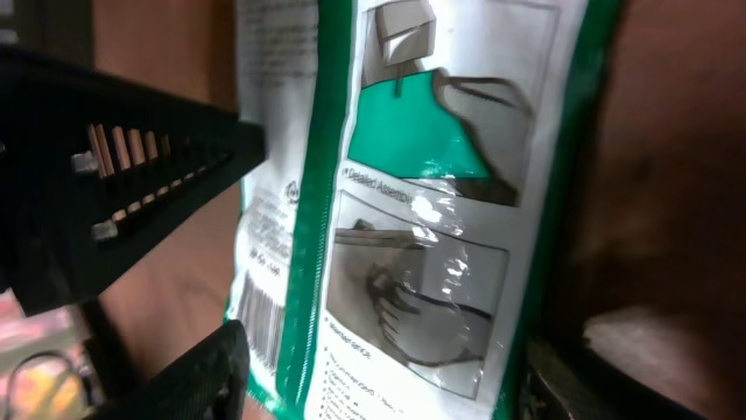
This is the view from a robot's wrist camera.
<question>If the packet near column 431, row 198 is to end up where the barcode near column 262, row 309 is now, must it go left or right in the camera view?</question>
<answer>Left.</answer>
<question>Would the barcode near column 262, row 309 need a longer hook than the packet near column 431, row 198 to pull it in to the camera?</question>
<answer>Yes.</answer>
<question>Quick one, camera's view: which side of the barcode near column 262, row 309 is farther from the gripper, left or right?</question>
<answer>Left.</answer>
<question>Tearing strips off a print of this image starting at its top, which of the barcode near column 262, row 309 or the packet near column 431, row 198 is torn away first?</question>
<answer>The packet.</answer>
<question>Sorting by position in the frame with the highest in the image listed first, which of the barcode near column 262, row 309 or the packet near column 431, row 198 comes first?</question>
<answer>The packet.</answer>
